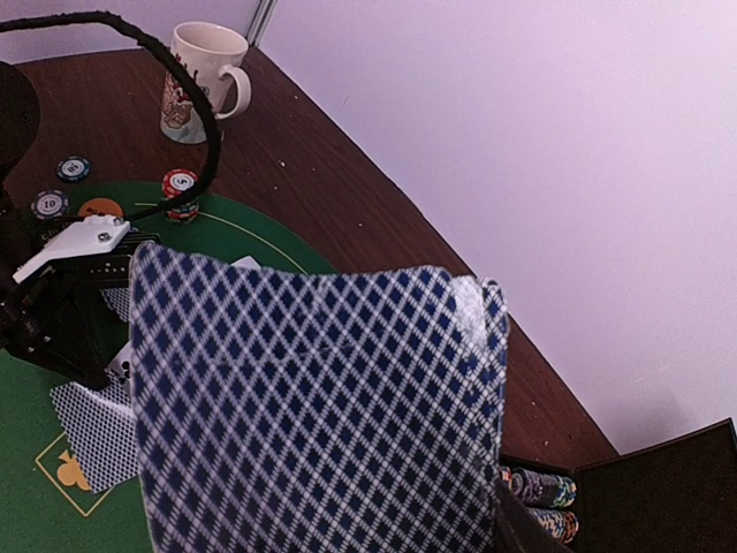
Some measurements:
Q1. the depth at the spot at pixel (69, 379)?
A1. Roughly 0.231 m

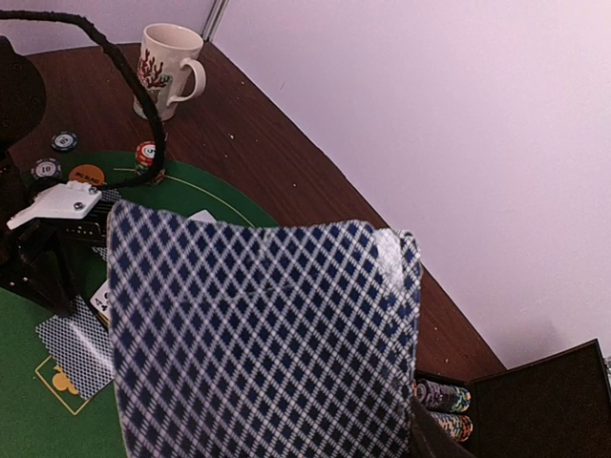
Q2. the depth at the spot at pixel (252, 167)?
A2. Roughly 0.512 m

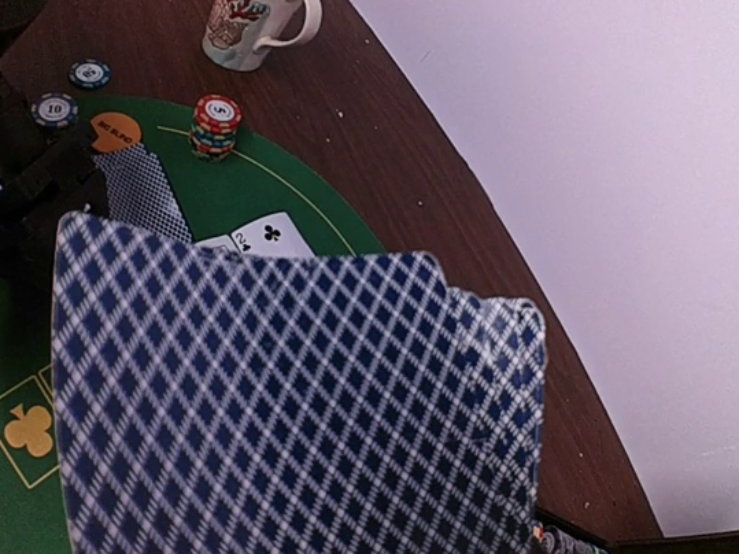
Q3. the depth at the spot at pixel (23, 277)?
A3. Roughly 0.221 m

